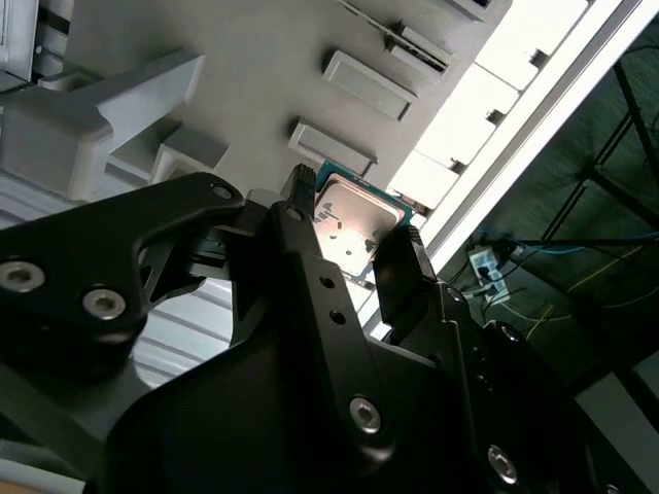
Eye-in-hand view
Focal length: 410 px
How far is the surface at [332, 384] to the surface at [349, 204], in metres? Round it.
0.09 m

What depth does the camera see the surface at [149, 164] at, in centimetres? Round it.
28 cm

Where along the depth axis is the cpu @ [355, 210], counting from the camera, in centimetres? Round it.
14 cm

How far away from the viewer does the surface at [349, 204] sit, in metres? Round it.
0.14 m

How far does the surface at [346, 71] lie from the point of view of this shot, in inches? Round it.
9 in

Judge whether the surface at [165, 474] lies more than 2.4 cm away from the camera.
Yes

